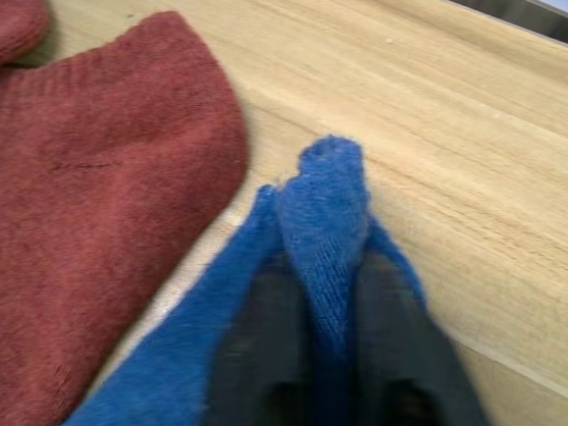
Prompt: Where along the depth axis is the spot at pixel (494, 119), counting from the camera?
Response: 145 millimeters

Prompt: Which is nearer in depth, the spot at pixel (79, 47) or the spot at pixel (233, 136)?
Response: The spot at pixel (233, 136)

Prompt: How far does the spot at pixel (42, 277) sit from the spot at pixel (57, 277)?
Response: 5 millimeters

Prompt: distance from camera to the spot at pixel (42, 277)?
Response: 109 millimeters

